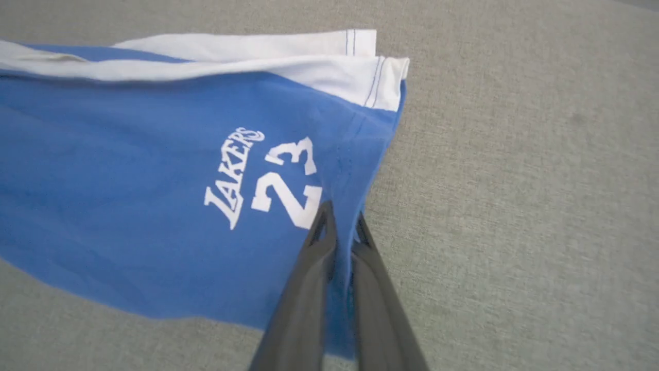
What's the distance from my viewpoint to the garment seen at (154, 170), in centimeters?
approx. 14.0 cm
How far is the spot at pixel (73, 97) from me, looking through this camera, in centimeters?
approx. 15.4 cm
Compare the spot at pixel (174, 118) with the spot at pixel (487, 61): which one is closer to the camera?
the spot at pixel (174, 118)
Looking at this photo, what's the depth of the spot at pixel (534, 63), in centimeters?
approx. 16.8 cm
